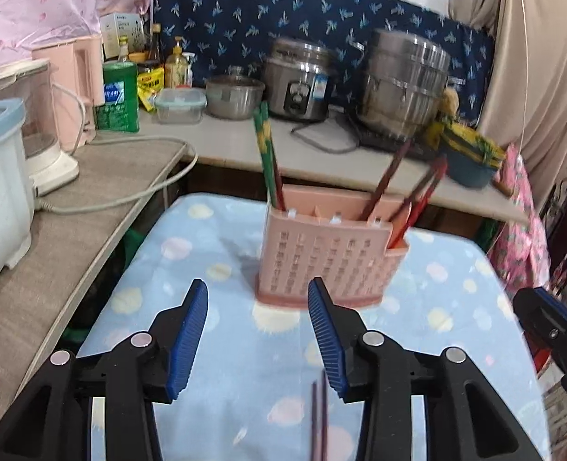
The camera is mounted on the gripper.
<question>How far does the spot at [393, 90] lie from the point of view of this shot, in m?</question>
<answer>0.687 m</answer>
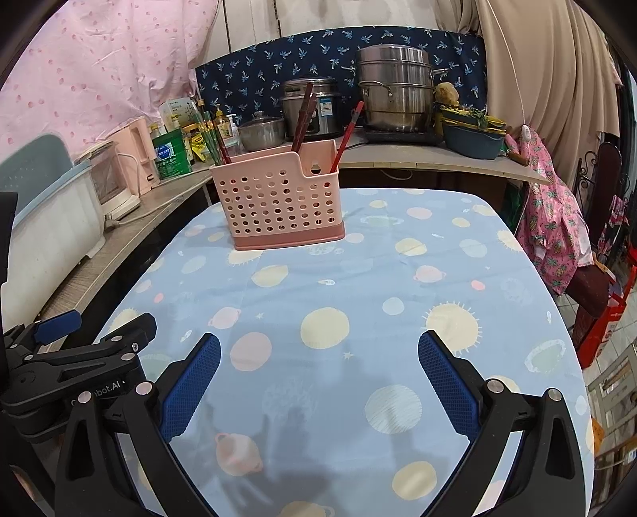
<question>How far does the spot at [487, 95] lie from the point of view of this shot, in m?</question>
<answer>0.694 m</answer>
